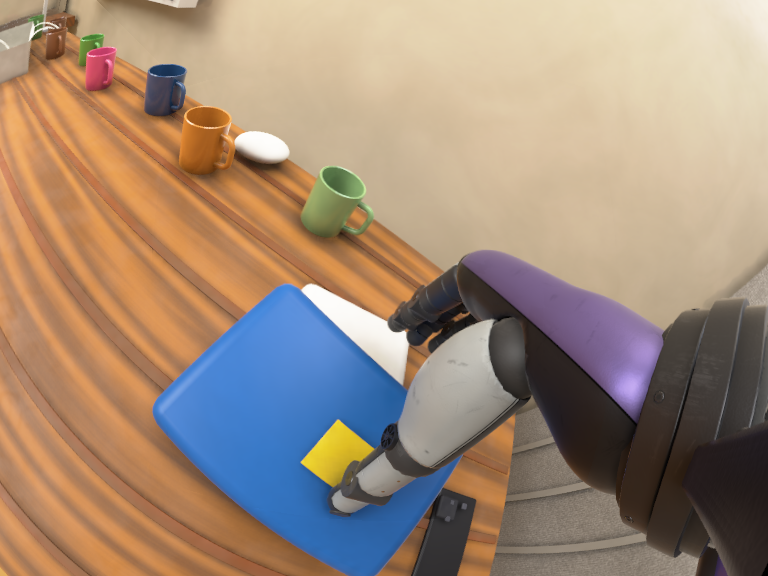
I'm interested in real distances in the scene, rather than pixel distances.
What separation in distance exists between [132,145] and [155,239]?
0.262 metres

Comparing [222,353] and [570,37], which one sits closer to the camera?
[222,353]

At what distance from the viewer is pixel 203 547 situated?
6.83 inches

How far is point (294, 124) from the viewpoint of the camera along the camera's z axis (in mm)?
801

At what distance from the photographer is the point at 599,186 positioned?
0.629 m

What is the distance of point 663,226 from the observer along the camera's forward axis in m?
0.599

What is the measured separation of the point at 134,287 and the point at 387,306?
0.389 m

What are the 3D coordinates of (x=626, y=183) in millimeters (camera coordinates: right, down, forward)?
(667, -288, 588)

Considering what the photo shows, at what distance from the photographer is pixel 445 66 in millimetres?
583

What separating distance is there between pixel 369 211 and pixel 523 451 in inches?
49.59

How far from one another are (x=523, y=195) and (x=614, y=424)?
31.52 inches

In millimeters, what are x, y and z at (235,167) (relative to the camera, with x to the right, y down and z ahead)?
(-285, -231, 487)

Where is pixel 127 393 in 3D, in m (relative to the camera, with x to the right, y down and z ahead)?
(-0.277, 0.114, 0.221)

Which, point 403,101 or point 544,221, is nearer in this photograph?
point 403,101

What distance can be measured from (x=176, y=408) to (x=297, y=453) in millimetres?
106

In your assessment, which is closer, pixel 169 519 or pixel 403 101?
pixel 169 519

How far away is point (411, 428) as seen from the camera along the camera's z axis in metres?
0.140

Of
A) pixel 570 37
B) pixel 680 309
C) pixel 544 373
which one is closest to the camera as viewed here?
pixel 544 373

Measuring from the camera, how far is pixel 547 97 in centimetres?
54.6

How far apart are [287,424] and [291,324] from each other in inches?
3.43

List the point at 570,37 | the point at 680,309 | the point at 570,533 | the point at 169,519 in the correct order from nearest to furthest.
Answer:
1. the point at 169,519
2. the point at 570,37
3. the point at 570,533
4. the point at 680,309

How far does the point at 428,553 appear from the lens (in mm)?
275

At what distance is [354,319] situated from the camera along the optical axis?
1.321ft
